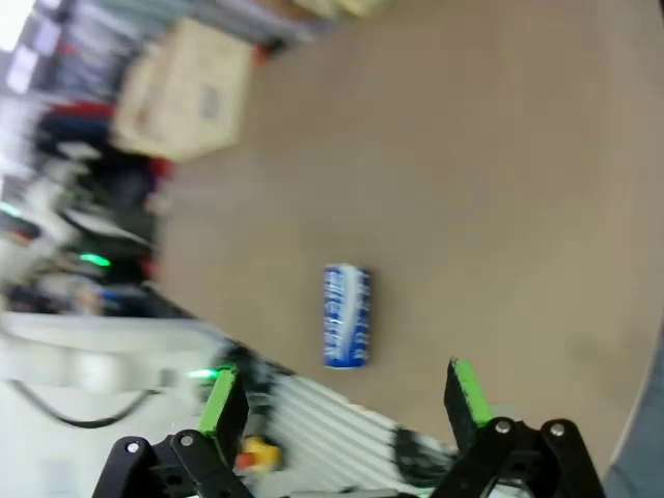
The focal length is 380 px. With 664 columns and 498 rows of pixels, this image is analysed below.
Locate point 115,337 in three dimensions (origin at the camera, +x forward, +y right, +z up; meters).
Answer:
(1.320, -0.894, -0.324)

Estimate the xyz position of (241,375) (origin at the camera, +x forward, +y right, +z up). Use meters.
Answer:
(0.862, -0.232, -0.284)

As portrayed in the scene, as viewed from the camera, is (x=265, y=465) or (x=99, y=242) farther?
(x=99, y=242)

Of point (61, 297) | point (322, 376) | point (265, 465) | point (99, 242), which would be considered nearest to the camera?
point (322, 376)

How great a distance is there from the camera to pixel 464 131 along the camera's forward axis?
0.40 meters

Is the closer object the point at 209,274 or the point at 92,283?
the point at 209,274

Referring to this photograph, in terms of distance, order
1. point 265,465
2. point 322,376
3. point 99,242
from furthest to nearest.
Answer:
point 99,242
point 265,465
point 322,376

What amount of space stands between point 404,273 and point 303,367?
225 millimetres

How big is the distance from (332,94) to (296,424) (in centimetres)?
63.0

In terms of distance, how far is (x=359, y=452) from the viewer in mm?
606

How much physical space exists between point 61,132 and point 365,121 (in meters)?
1.54

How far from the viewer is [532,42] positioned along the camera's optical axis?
33.2cm

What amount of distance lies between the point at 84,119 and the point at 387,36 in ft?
4.89

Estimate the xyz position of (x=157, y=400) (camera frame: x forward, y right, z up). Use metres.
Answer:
(1.416, -0.774, -0.617)

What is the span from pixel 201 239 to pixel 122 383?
395mm

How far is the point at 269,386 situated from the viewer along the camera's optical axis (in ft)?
2.60

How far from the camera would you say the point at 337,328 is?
1.462 ft

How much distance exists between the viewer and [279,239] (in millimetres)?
624

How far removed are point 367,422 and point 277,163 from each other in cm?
47.9

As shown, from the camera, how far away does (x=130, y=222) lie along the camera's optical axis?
4.895ft

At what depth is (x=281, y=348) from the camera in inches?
23.31

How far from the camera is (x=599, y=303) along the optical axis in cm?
27.9

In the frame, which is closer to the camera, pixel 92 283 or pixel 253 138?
pixel 253 138
